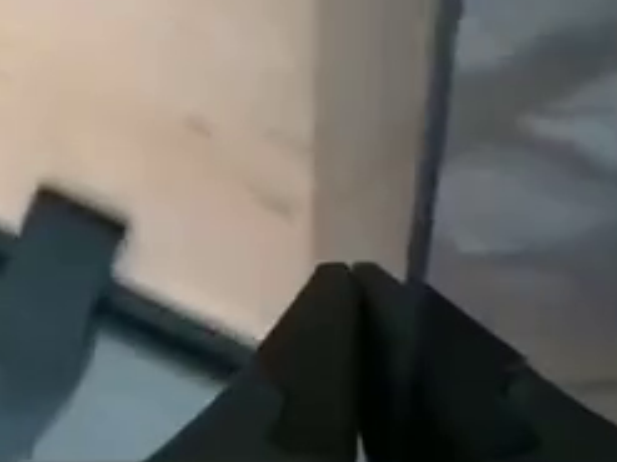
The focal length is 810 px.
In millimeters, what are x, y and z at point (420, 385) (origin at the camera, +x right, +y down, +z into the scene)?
(10, 14, 77)

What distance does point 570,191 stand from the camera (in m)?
0.195

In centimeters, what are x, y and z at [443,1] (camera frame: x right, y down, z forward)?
(2.9, -5.0, 17.4)

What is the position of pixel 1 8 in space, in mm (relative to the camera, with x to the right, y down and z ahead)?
(-71, -52, 182)

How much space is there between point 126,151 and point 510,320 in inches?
4.27

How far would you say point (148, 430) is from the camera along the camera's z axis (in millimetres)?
244

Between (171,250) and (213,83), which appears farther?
(171,250)

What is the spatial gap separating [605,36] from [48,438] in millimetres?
192

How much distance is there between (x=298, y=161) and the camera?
0.647 ft

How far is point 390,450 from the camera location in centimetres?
8.9

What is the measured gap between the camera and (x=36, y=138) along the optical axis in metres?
0.199

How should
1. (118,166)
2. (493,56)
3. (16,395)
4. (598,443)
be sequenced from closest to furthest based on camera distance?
(598,443) < (493,56) < (118,166) < (16,395)

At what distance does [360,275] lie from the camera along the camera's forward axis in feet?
0.329

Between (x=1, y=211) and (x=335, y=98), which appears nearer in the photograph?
(x=335, y=98)

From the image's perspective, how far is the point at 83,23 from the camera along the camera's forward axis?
0.183 metres

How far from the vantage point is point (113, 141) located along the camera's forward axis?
0.198m

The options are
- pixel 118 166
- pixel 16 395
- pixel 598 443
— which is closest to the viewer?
pixel 598 443

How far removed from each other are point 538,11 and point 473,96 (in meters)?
0.024

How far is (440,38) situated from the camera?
178 millimetres

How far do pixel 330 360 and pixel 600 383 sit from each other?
16.9cm

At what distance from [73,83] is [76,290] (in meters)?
0.059

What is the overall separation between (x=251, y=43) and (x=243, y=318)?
7.8cm
